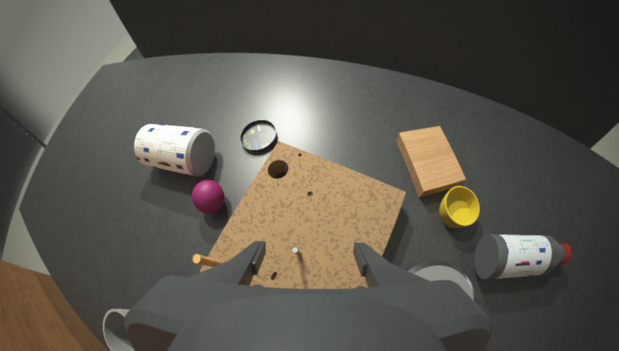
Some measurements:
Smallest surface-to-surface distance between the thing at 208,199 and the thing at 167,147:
0.017m
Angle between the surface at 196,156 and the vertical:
0 degrees
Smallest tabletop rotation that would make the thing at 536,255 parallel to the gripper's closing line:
9 degrees
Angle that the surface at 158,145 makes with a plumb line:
66 degrees
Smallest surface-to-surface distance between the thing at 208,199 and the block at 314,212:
0.028m
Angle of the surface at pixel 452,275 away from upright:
90 degrees
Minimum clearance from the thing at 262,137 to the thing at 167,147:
0.038m
